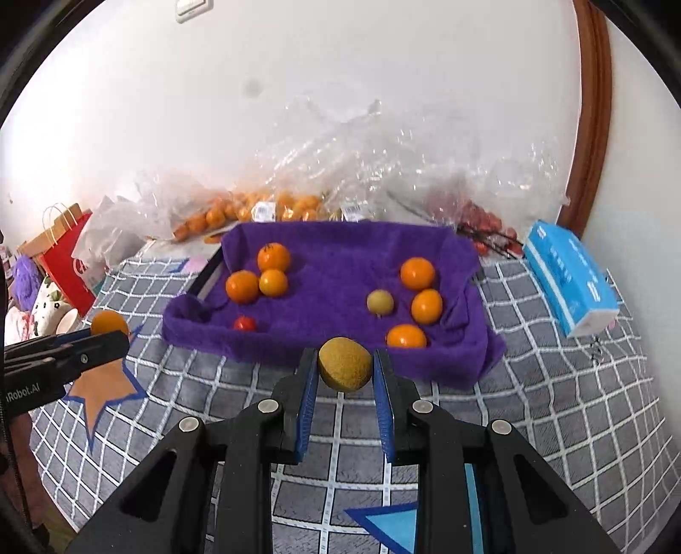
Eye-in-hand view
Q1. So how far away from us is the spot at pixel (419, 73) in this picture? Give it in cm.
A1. It's roughly 32.3 cm from the lens.

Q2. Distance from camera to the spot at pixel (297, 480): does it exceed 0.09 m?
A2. Yes.

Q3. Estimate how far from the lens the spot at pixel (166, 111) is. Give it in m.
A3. 0.371 m.

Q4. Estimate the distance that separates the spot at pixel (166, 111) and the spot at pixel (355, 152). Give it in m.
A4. 0.444 m

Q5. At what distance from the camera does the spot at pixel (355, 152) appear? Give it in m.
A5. The spot at pixel (355, 152) sits about 0.368 m away.

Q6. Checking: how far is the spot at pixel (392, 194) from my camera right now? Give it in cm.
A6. It's about 35.3 cm away.

